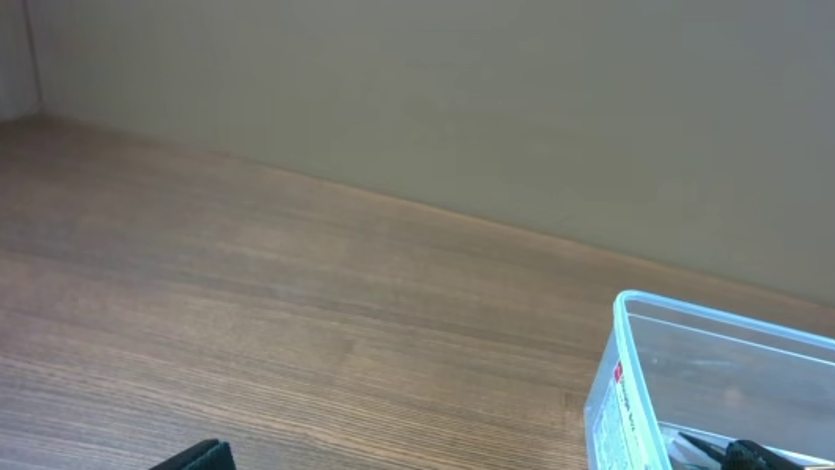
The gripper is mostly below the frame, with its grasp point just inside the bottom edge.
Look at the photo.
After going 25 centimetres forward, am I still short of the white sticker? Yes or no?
no
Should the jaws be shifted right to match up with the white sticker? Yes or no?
yes
